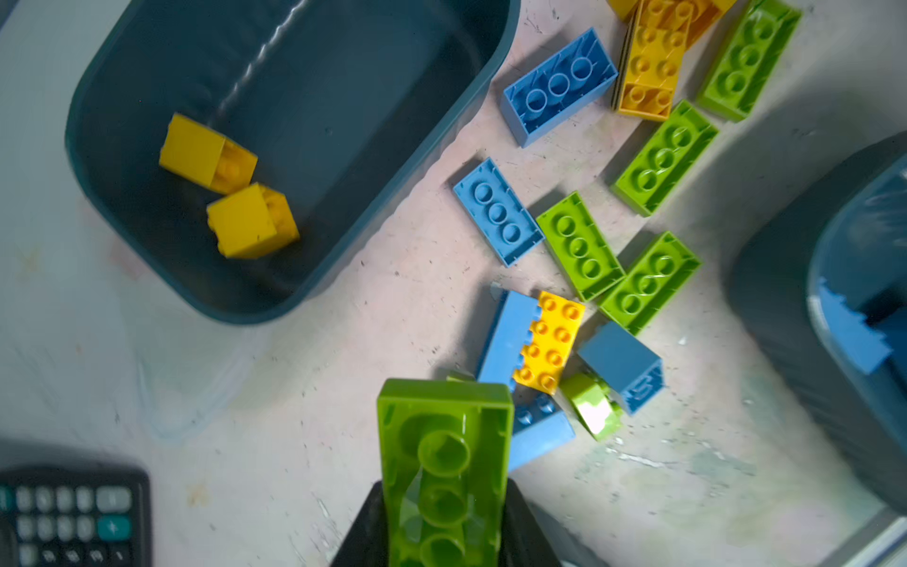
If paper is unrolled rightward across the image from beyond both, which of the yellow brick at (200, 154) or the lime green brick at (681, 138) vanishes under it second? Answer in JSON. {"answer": "the lime green brick"}
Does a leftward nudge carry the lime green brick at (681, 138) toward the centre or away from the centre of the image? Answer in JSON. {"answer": "toward the centre"}
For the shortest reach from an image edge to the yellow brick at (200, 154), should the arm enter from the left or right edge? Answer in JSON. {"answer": "left"}
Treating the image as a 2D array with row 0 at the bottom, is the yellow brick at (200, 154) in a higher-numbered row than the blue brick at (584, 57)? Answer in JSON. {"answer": "no"}
